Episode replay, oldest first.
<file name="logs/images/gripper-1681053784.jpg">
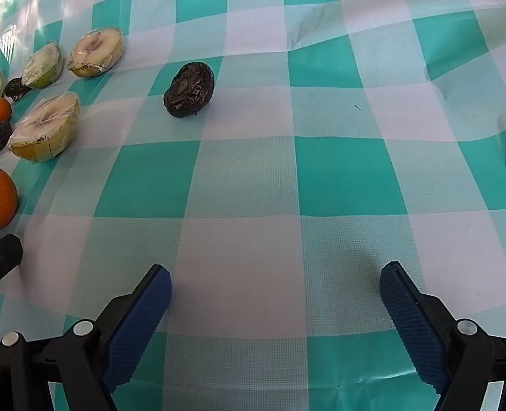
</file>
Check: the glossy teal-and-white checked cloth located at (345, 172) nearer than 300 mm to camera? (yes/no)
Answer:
yes
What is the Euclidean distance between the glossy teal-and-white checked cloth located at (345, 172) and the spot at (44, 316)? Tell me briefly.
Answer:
Best guess: 180 mm.
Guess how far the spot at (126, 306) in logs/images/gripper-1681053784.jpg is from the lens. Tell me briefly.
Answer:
Roughly 82 mm.
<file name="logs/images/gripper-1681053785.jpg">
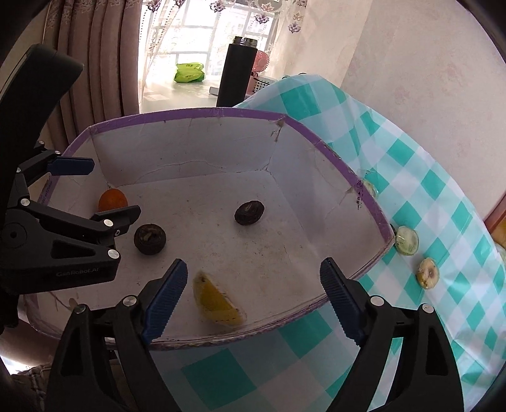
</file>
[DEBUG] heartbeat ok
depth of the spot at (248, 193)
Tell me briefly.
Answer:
Maybe 309 mm.
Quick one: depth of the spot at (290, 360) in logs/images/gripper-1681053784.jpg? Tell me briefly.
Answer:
The camera is 100 mm from the spot at (290, 360) in logs/images/gripper-1681053784.jpg.
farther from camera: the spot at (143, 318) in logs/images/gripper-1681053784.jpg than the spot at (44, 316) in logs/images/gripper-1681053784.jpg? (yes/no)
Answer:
no
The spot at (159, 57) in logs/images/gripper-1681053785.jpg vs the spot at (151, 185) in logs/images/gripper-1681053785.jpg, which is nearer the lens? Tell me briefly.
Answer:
The spot at (151, 185) in logs/images/gripper-1681053785.jpg is the nearer one.
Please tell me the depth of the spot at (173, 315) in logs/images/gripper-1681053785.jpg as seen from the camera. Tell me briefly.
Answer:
Around 170 mm.
